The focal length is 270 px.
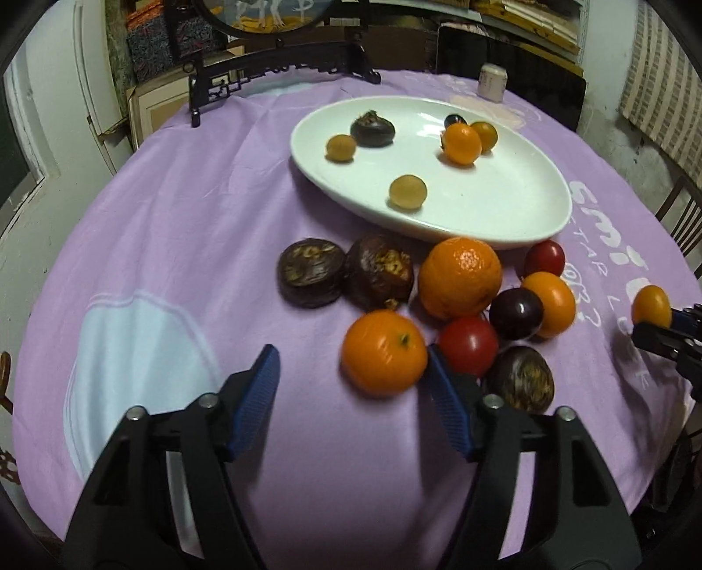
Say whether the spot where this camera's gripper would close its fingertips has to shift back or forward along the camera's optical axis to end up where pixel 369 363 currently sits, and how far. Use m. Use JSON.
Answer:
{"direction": "back", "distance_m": 0.029}

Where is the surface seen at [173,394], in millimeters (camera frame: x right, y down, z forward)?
(-89, 58, 105)

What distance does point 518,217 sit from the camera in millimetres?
185

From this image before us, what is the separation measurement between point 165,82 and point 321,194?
132.7 centimetres

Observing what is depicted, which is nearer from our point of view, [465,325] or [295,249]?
[465,325]

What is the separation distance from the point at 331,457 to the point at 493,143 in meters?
0.305

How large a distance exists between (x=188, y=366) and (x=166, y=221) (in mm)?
137

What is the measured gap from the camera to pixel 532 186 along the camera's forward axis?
20.9 cm

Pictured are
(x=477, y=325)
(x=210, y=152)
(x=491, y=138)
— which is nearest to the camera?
(x=477, y=325)

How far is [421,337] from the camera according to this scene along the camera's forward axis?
0.109 m

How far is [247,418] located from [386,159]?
0.736 ft

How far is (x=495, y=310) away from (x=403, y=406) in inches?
2.39

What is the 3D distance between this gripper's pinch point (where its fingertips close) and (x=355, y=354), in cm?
2.7

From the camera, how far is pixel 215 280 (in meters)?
0.146

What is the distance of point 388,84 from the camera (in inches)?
17.76

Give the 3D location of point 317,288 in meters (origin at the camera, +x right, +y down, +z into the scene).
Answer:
(-0.017, 0.005, 0.132)

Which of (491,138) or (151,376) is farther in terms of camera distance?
(491,138)

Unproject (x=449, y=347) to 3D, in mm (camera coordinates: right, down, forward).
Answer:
(41, 29, 105)

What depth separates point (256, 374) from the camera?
9.1 centimetres

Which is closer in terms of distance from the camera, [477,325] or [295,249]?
[477,325]

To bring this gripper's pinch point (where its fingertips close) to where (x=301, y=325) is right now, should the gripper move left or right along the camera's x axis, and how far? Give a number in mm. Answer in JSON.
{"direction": "left", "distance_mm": 25}

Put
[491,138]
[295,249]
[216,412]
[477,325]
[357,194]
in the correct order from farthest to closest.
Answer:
[491,138] > [357,194] > [295,249] > [477,325] > [216,412]

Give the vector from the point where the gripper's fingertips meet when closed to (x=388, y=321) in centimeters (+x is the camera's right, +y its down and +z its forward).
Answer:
(1.5, -1.7, -2.3)

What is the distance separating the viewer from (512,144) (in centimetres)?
24.0

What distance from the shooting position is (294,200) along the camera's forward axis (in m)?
0.184

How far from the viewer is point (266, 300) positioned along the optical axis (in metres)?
0.140
